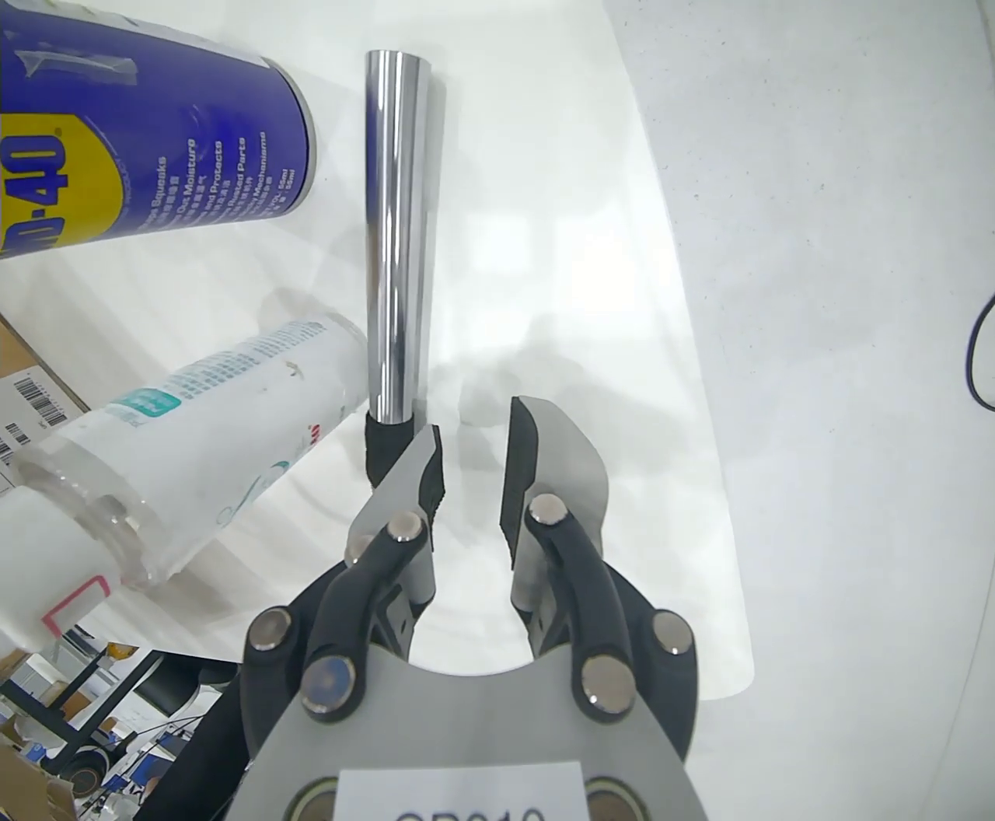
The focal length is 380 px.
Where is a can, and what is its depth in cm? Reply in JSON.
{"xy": [156, 132], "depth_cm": 6.9}
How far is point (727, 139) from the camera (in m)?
0.083
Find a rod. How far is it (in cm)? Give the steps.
Pixel: (397, 233)
Edges: (398, 51), (398, 424)
Size in the image = 424 - 51 = 373 px
True size ~ 10.8 cm
Distance = focal length * true size / size in the image = 380 * 10.8 / 373 = 11.0 cm
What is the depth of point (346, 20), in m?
0.090
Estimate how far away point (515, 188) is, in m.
0.101
